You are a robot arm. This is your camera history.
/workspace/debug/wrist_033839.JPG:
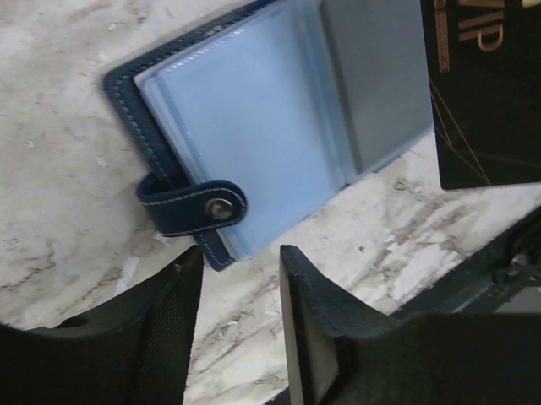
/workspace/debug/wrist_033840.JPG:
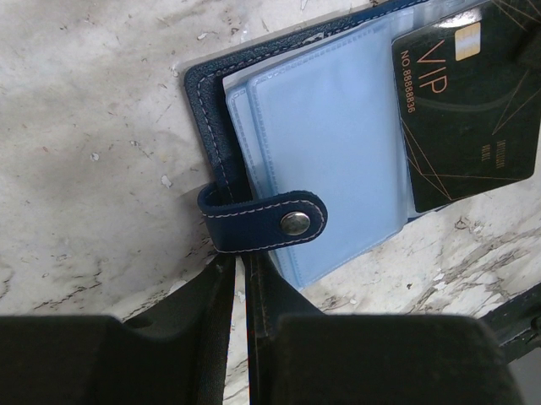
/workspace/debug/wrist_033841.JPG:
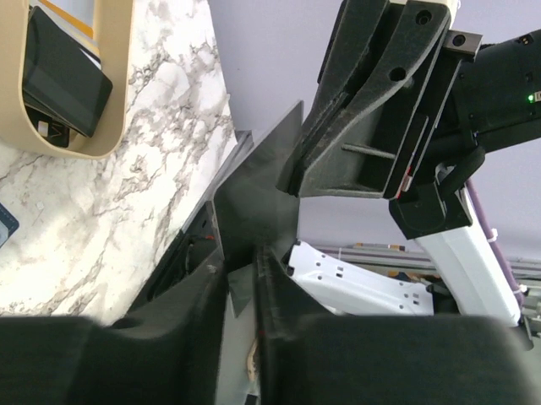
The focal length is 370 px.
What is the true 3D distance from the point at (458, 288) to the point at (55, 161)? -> 41.2 centimeters
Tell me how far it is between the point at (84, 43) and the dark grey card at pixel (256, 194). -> 26.3 centimeters
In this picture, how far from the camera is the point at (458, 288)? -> 39.5 centimeters
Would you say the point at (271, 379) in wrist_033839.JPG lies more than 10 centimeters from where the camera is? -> Yes
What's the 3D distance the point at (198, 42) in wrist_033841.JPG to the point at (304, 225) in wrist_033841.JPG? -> 45.9 centimeters
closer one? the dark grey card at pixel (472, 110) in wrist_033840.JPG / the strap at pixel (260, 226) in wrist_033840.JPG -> The strap
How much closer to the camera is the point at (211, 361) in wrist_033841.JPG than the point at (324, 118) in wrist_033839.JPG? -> 7.5 centimeters
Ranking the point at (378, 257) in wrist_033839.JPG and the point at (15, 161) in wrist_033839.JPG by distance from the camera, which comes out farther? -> The point at (378, 257) in wrist_033839.JPG
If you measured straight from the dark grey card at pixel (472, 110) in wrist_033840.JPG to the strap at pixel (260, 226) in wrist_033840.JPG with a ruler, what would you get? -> 9.5 centimeters
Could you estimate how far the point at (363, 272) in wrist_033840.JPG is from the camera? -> 19.8 centimeters
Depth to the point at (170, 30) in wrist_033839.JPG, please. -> 12.7 centimeters
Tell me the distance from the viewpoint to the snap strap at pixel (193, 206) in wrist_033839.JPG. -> 13.3 centimeters
